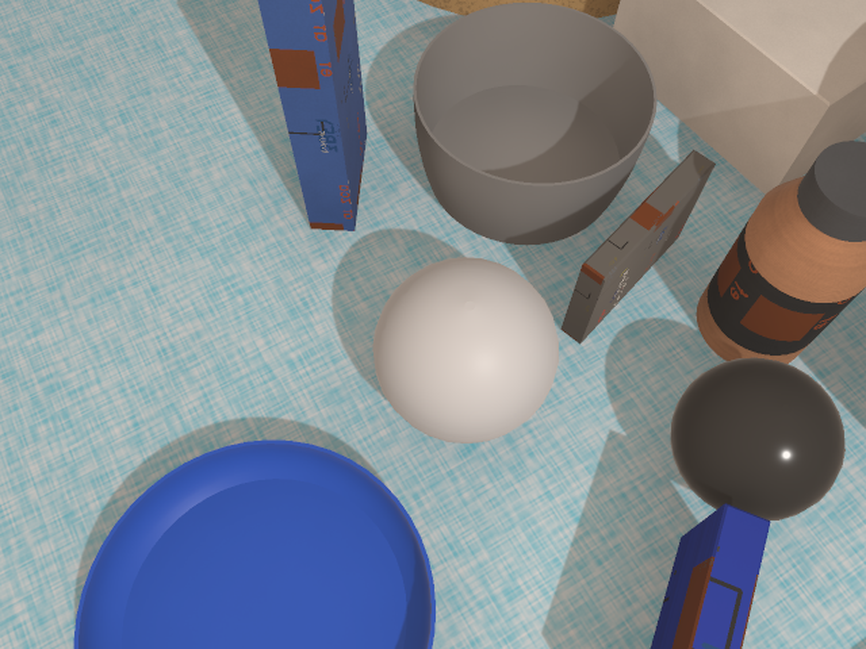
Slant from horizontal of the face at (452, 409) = 63 deg
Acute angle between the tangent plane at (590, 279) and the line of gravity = 1 deg
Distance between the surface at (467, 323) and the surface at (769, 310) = 4.4 inches
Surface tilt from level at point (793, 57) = 0 deg
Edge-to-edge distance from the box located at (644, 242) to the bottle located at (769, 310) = 0.9 inches
